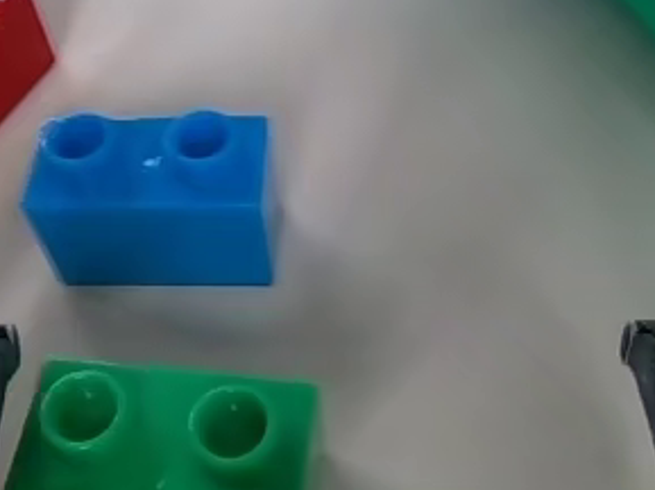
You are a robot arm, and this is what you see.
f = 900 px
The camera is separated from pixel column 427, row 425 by 11.8 centimetres.
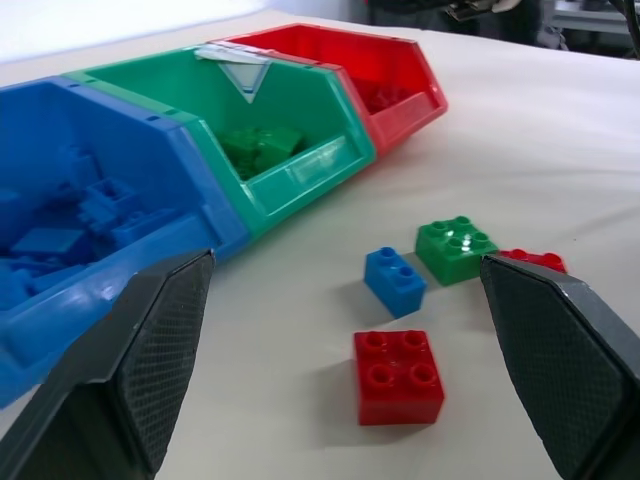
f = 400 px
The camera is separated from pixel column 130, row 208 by 22.7 centimetres.
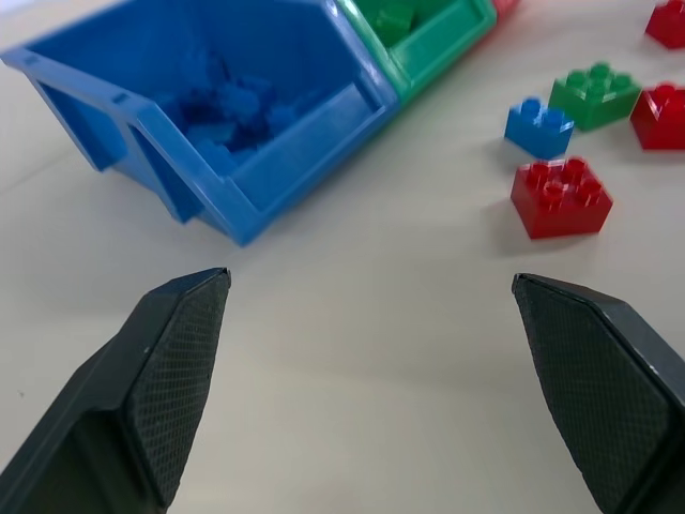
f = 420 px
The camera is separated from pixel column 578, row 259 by 18.3 centimetres.
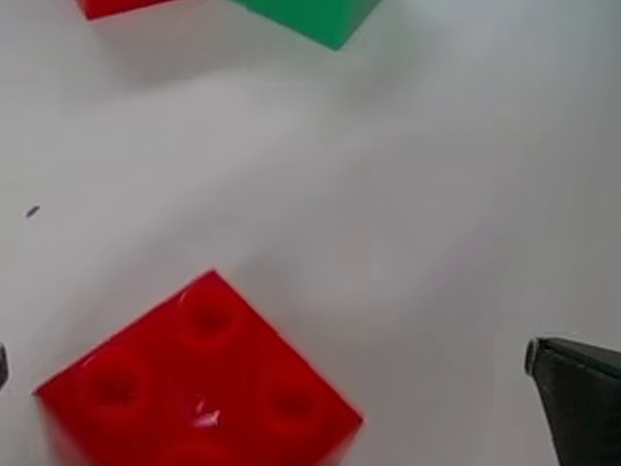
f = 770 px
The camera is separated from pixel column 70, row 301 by 13.1 centimetres.
